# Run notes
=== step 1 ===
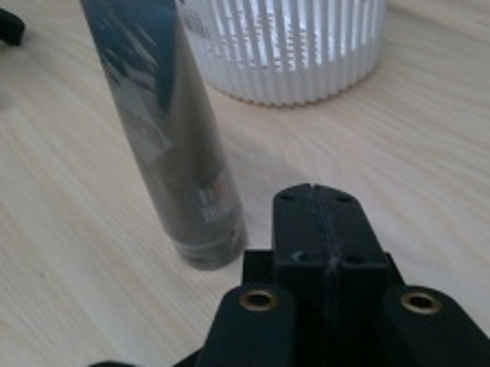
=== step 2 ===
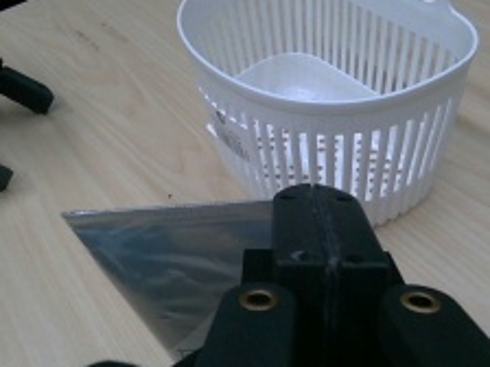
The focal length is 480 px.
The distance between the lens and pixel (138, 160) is 33.5 centimetres.
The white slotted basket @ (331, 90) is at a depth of 33.4 centimetres.
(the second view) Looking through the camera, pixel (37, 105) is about 37.4 centimetres away.
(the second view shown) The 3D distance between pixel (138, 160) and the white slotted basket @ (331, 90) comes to 14.3 centimetres.
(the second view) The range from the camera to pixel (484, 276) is 24.1 centimetres.
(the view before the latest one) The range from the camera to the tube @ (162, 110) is 16.7 centimetres.
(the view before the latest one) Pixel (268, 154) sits 27.9 centimetres from the camera.
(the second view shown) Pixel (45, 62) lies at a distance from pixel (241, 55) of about 21.3 centimetres.
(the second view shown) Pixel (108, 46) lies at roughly 44.1 centimetres from the camera.
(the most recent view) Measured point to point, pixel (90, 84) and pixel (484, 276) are 33.0 centimetres apart.
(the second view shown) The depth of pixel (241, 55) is 32.5 centimetres.
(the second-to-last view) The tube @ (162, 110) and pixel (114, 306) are 11.2 centimetres apart.
